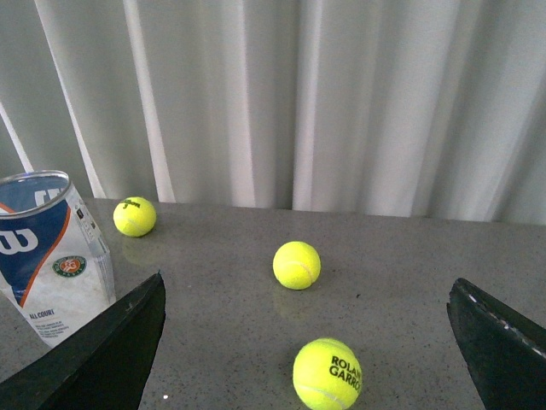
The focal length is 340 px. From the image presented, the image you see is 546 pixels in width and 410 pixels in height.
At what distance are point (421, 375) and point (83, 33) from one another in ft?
2.31

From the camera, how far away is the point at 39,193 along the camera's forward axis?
31.5 cm

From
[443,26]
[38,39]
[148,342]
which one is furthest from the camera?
[38,39]

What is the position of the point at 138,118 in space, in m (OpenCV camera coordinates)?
(-0.262, -0.177, 0.657)

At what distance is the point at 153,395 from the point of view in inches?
13.89

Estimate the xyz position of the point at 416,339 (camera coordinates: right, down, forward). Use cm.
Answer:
(17.7, 16.0, 41.6)

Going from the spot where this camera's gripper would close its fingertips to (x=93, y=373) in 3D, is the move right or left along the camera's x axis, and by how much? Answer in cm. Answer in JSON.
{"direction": "left", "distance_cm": 4.4}

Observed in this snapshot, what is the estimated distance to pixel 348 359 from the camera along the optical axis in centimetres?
31.9

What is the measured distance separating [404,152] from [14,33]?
0.71 metres

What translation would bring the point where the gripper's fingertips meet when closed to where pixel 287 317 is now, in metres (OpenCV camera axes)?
(0.011, 0.120, 0.346)

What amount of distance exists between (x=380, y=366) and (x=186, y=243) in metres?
0.36

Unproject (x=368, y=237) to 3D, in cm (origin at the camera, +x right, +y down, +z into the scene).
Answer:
(16.9, 5.1, 60.6)

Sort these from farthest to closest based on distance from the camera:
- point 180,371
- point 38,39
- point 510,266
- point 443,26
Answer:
point 38,39 → point 510,266 → point 443,26 → point 180,371

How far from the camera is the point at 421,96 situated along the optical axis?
545 millimetres

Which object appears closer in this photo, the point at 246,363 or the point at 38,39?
the point at 246,363

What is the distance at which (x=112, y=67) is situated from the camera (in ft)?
1.99

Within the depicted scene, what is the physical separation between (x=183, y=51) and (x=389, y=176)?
1.400 feet

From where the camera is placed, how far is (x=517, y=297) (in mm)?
479

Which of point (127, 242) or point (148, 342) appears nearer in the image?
point (148, 342)

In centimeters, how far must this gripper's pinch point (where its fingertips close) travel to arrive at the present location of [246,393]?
30.9

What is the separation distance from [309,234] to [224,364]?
29.1cm

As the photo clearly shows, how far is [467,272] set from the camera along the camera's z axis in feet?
1.73

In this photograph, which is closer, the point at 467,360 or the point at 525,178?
the point at 467,360

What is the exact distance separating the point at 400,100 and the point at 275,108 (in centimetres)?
21.2

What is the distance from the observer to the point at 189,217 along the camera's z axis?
666mm

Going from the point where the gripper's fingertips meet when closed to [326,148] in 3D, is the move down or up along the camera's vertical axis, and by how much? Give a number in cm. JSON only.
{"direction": "up", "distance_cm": 13.3}

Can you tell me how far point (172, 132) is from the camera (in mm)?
633
